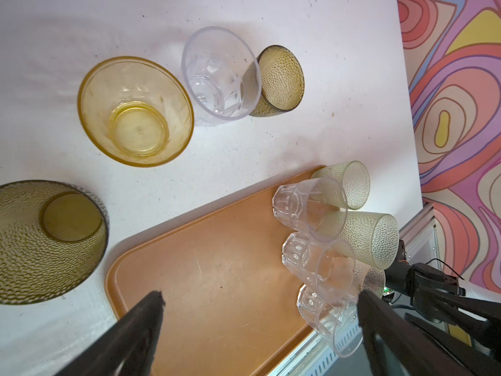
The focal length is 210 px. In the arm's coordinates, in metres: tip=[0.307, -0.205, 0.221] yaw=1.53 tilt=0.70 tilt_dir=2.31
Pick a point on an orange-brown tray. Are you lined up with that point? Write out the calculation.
Orange-brown tray: at (234, 325)
Where the gripper would land if it went straight down: (175, 227)
Offset right in the image ~ 0.084 m
Offset up in the image ~ -0.147 m
Image right, in the arm's axes = (cos(yaw), sin(yaw)) = (cos(1.53), sin(1.53)) = (0.041, 0.999)
Image up, in the arm's axes = (-sin(yaw), cos(yaw)) = (-0.999, 0.041)
Move = offset right * image right + offset up * image up = 0.084 * (0.041, 0.999) + (-0.147) * (-0.999, 0.041) = (0.150, 0.078) m
Goal = tip + move = (0.307, -0.205) + (0.150, 0.078) = (0.457, -0.127) m
Length of the move = sqrt(0.150**2 + 0.078**2) = 0.169 m
Lined up (within 0.02 m)? 0.169 >= 0.02, so no
